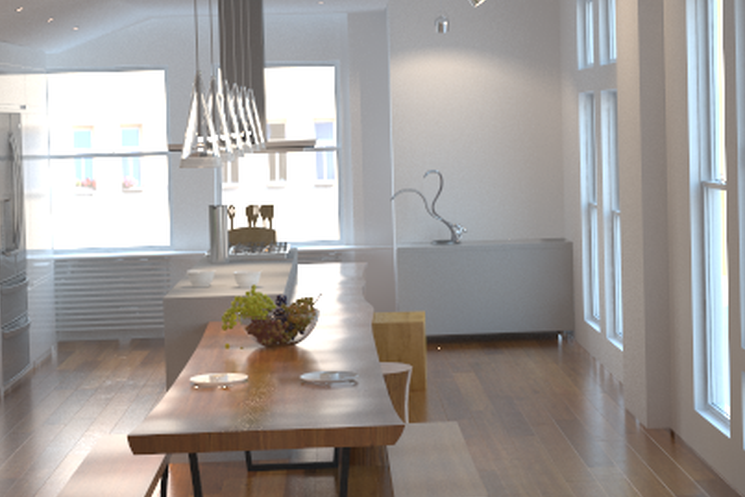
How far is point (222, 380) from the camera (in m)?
6.252
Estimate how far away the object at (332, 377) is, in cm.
623.8
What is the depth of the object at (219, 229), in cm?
1007.2
